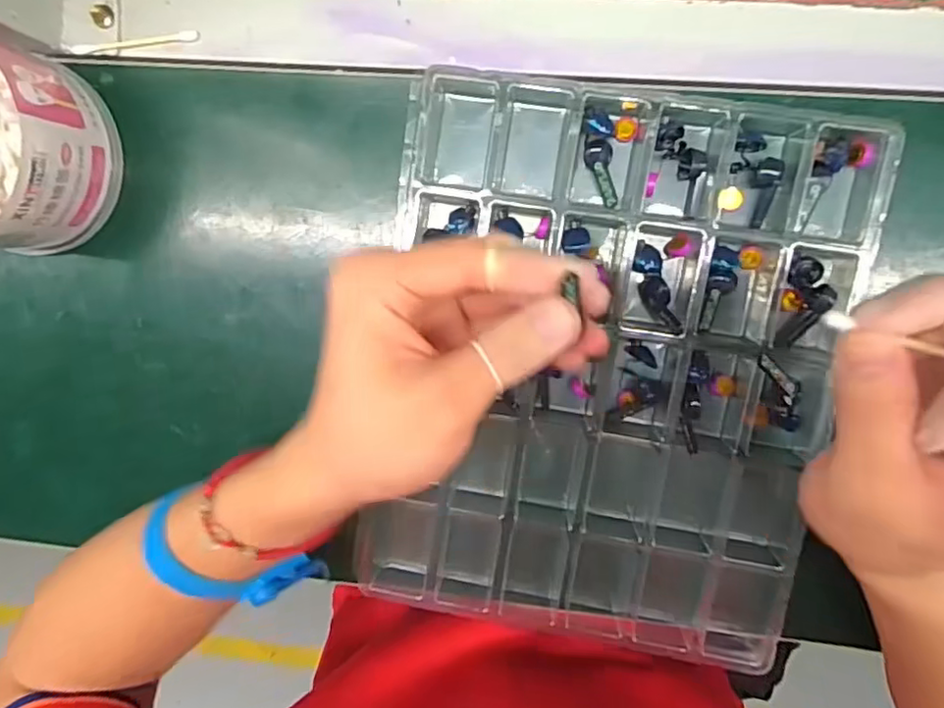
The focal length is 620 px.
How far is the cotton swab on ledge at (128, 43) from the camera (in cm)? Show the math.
Opposite edges: (67, 52), (200, 35)
True span ≈ 7.3 cm
Span in the image = √((200 - 67)² + (52 - 35)²) = 134 px
Distance = focal length × true span / span in the image = 620 × 7.3 / 134 = 33.8 cm
